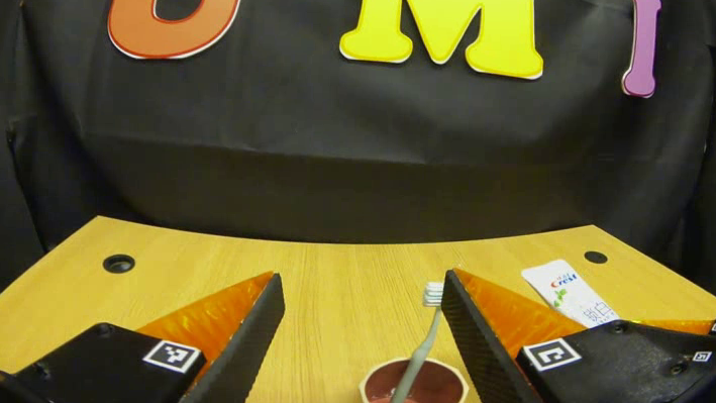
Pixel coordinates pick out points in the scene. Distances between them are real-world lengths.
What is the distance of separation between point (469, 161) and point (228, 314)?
44.3 cm

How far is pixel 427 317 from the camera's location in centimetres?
37.3

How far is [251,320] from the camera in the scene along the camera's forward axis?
0.359ft

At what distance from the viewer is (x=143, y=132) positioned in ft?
1.33

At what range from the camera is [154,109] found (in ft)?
1.29

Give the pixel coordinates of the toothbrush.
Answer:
[419, 362]

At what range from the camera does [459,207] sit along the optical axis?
51.6cm

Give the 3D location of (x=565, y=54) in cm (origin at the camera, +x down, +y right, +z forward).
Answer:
(-27.0, 36.0, 41.5)

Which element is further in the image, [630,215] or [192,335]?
[630,215]

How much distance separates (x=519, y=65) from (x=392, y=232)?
1.218 ft

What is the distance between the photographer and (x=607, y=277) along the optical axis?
1.373 ft

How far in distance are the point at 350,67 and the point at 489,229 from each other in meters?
0.39

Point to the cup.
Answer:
(414, 401)

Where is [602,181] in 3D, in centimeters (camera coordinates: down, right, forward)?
(-2.2, 50.6, 53.3)

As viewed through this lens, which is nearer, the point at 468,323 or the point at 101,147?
the point at 468,323

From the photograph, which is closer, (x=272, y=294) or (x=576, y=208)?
(x=272, y=294)

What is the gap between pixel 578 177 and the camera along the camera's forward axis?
0.53 meters

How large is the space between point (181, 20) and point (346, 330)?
0.52 meters

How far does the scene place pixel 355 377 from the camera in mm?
281
